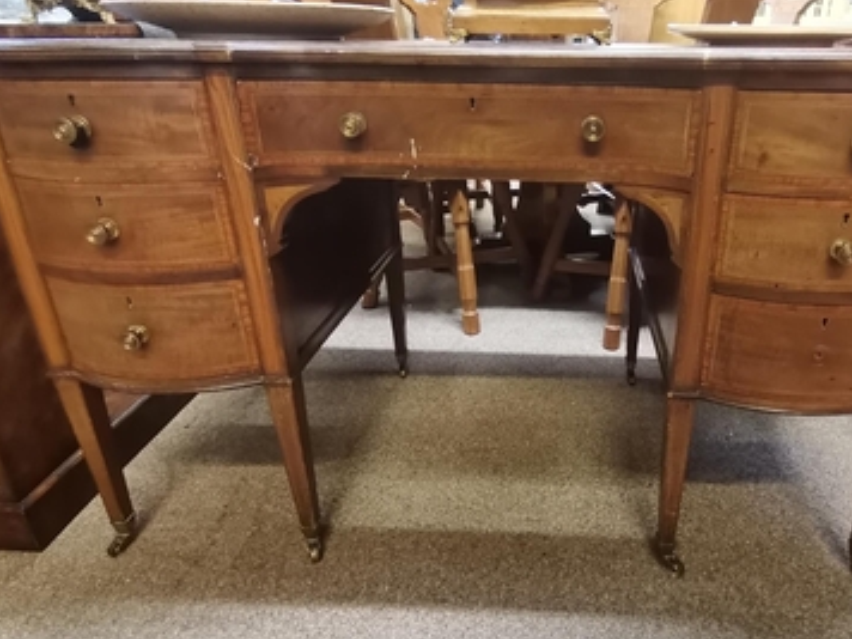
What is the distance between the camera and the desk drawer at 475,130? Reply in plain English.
The desk drawer at 475,130 has a depth from the camera of 75.0 centimetres.

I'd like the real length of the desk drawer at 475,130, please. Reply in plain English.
At full length, the desk drawer at 475,130 measures close to 47.4 centimetres.

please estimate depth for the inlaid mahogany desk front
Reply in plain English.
The distance between the lens and the inlaid mahogany desk front is 73.5 centimetres.

